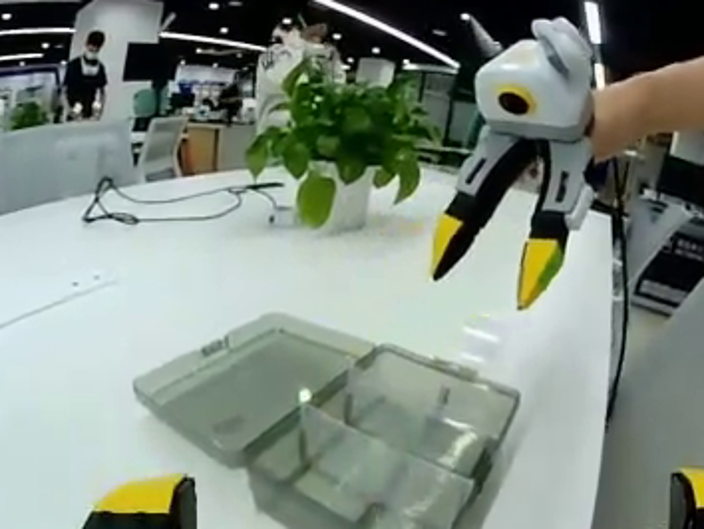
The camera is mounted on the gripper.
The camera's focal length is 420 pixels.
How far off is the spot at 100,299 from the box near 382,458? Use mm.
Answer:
Roughly 381mm
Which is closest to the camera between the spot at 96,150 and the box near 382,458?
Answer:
The box near 382,458
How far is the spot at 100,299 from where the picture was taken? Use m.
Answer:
Roughly 0.434m
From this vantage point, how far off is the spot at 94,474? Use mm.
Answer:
Roughly 210mm
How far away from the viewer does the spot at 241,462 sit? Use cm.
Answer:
Roughly 20.4cm
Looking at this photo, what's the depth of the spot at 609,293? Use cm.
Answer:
Roughly 61.4cm
